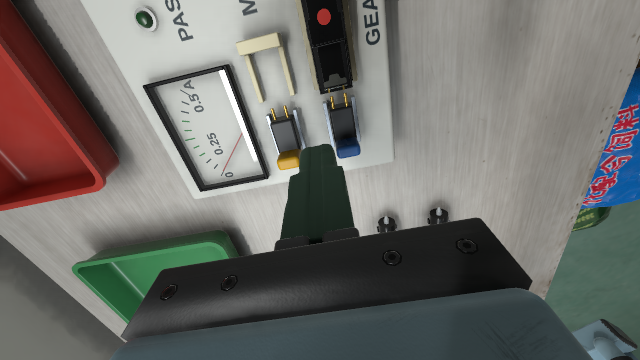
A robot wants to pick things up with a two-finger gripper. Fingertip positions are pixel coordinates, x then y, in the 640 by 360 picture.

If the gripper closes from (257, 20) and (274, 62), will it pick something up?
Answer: Yes

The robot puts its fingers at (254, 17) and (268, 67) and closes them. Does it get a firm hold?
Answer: Yes

